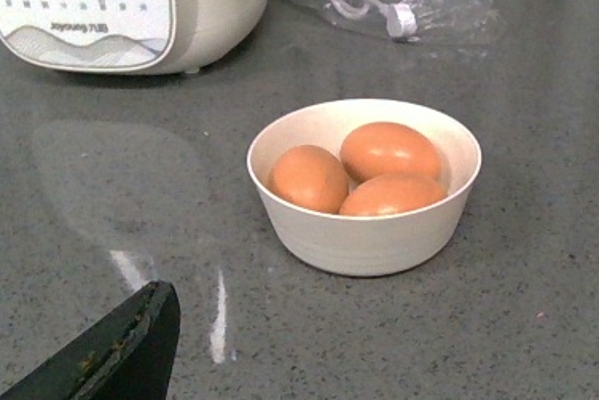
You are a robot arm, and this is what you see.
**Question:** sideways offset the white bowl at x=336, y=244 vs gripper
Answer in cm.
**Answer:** 2.5 to the left

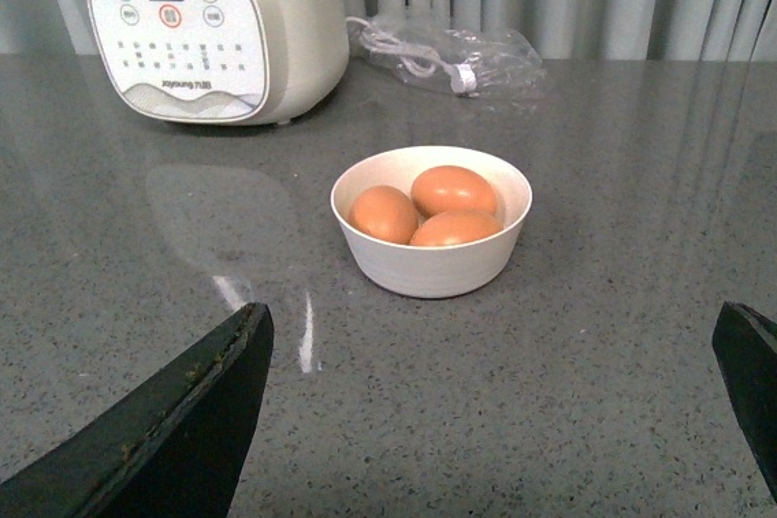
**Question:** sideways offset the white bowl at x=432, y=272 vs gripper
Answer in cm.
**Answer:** 1.2 to the left

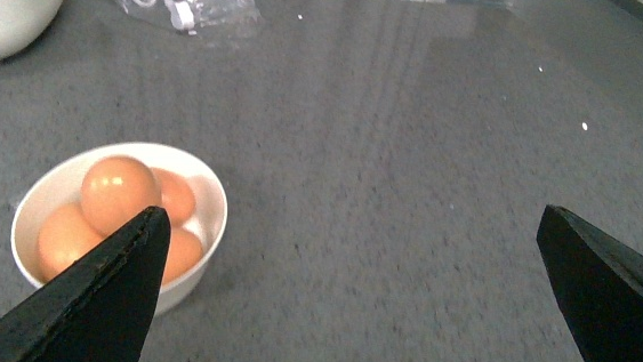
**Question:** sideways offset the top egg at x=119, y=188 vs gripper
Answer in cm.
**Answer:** 11.1 to the left

